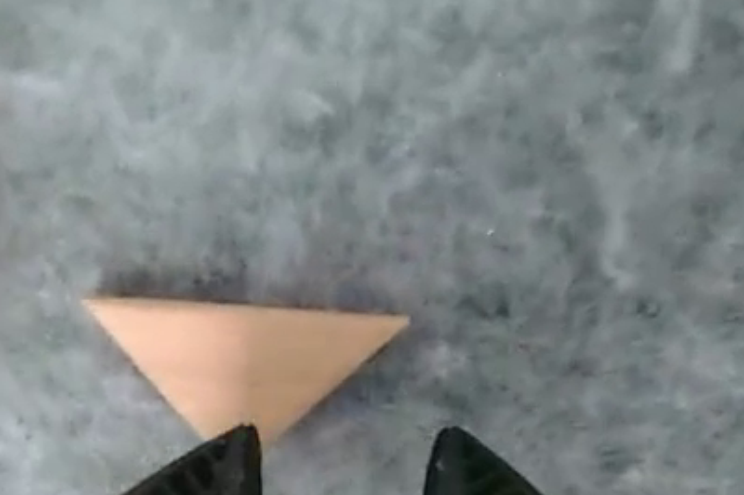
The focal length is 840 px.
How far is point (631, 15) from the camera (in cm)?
12.3
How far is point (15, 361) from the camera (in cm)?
13.5
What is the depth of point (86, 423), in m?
0.14
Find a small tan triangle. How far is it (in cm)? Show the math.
Location: (248, 356)
Opposite edges: (237, 425), (246, 306)
Size in pixels = sqrt((246 - 237)^2 + (425 - 306)^2) = 119 px
Actual size ≈ 1.8 cm
Depth = focal length * actual size / size in pixels = 840 * 1.8 / 119 = 12.7 cm
